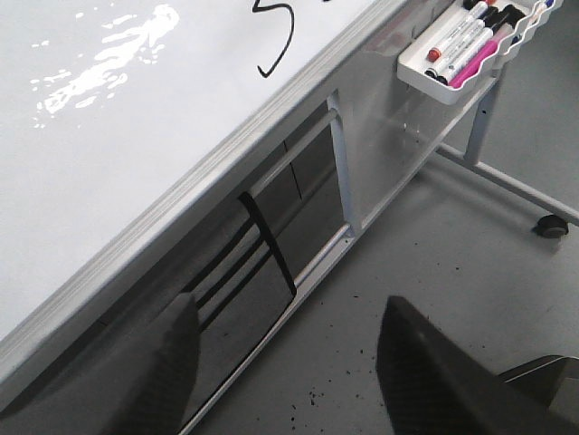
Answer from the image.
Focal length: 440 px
For the surface at column 24, row 404 and the surface at column 279, row 388, whose distance to the camera is larger? Answer: The surface at column 279, row 388 is the more distant one.
Who's closer to the camera, the surface at column 214, row 395 or the surface at column 97, row 130? Answer: I'd say the surface at column 97, row 130.
Is the surface at column 344, row 294 located more distant from the camera compared to the surface at column 306, row 273? Yes or no? Answer: Yes.
